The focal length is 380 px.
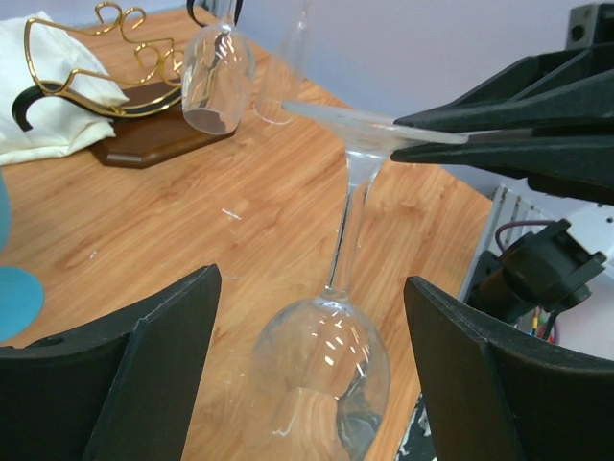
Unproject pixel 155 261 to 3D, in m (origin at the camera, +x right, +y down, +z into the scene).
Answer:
(-0.164, 0.029, 0.390)

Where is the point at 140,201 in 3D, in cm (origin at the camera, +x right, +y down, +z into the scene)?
(-19.9, -3.8, 43.0)

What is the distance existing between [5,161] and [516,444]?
50.7 centimetres

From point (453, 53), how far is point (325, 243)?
0.418 metres

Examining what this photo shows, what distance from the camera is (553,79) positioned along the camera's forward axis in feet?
0.448

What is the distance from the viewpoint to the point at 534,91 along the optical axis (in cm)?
13.3

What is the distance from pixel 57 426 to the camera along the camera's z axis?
0.060 m

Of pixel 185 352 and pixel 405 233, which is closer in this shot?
pixel 185 352

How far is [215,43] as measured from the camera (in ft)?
1.104

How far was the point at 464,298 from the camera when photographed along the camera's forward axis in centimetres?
50.7

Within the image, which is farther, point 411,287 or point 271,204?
point 271,204

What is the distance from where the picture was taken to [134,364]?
3.17 inches

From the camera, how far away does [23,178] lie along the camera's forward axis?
1.305 ft

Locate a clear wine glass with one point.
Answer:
(328, 363)

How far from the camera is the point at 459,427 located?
0.092 metres

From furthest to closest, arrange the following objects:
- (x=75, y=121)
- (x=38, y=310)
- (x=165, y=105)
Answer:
(x=165, y=105) > (x=75, y=121) > (x=38, y=310)

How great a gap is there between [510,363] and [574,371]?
1.4 centimetres

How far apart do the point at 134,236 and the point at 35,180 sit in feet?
0.413
